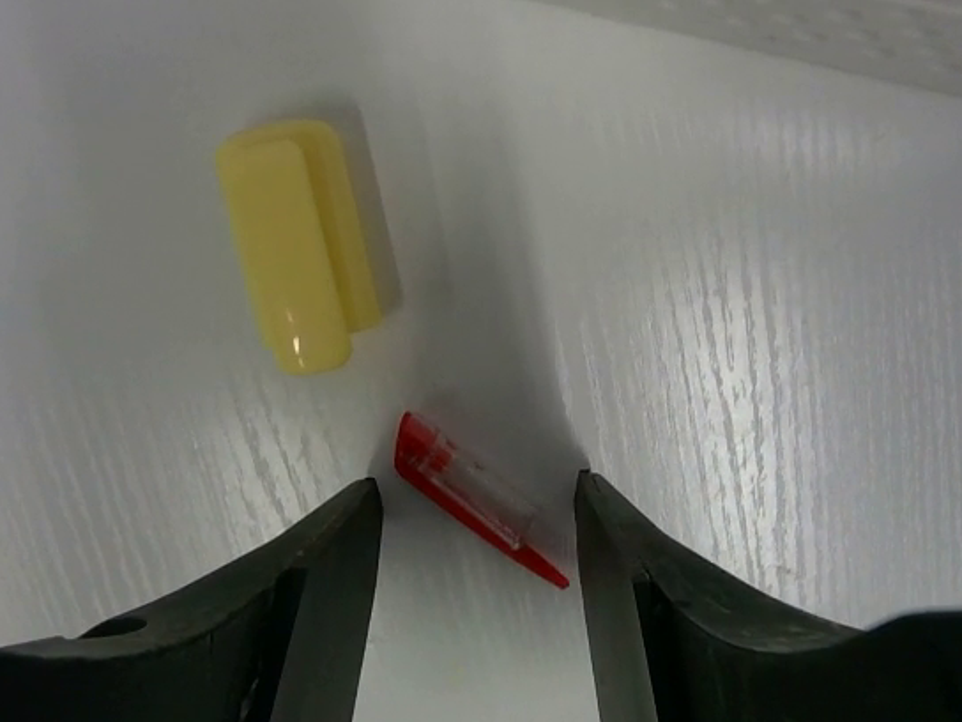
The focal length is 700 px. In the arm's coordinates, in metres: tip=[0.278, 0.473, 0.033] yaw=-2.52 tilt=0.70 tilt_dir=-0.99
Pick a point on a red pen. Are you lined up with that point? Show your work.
Red pen: pixel (434, 464)
Going straight down, the gripper lands at: (477, 488)
Offset right in the image ≈ -0.009 m
Offset up in the image ≈ 0.005 m
Image right, in the arm's axes = (cos(yaw), sin(yaw)) = (cos(-2.52), sin(-2.52)) = (-0.813, -0.582)
Image up, in the arm's axes = (-sin(yaw), cos(yaw)) = (0.582, -0.813)
Move = offset right × image right + offset up × image up = -0.009 × (-0.813, -0.582) + 0.005 × (0.582, -0.813) = (0.010, 0.001) m
New position = tip + move = (0.278, 0.473) + (0.010, 0.001) = (0.288, 0.474) m
Distance to move = √(0.010² + 0.001²) = 0.010 m
Lined up (within 0.02 m)? 0.010 < 0.02, so yes
